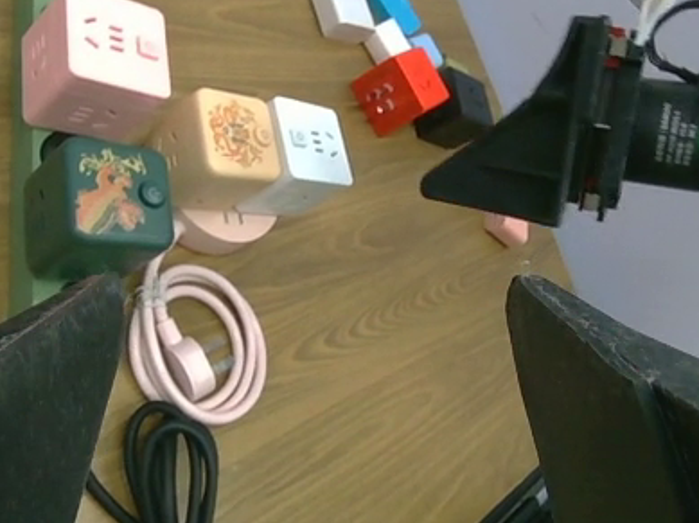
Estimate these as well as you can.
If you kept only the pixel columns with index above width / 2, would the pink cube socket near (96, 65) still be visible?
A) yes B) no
B
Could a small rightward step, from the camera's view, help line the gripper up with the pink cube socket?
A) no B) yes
A
